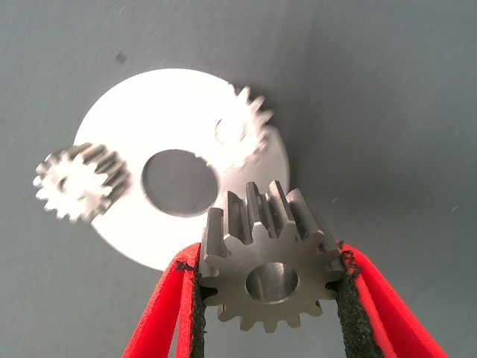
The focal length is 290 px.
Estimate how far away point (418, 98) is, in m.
0.168
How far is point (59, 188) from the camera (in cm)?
15.5
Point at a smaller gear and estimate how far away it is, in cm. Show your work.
Position in the image: (80, 180)
Endpoints: (49, 210), (108, 151)
Size in the image = sqrt((108 - 49)**2 + (210 - 151)**2) = 83 px
Actual size ~ 4.5 cm
Depth = focal length * actual size / size in the image = 290 * 4.5 / 83 = 15.7 cm
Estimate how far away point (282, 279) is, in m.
0.088
